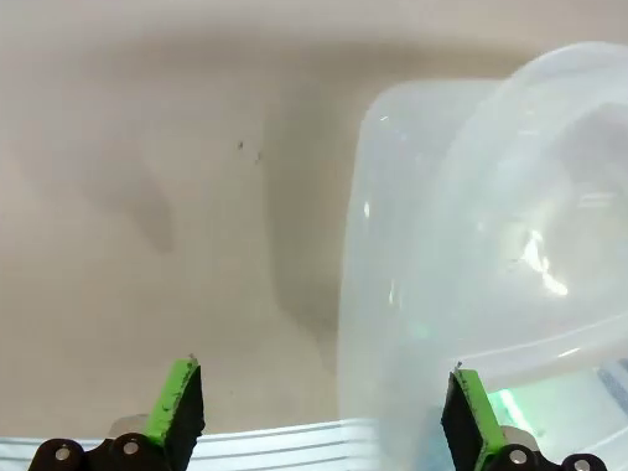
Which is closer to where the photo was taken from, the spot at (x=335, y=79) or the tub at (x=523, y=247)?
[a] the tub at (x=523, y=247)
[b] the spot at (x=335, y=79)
[b]
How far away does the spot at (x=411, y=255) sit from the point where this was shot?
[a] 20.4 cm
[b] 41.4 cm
[a]
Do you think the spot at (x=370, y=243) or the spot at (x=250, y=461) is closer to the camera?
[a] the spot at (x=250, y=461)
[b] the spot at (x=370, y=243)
[b]
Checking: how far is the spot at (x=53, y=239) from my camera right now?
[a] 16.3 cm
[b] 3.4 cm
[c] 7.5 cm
[a]
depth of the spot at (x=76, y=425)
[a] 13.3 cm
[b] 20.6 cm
[b]
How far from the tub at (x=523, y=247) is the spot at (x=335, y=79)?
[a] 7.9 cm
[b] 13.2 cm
[b]
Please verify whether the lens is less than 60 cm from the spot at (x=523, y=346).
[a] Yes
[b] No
[a]
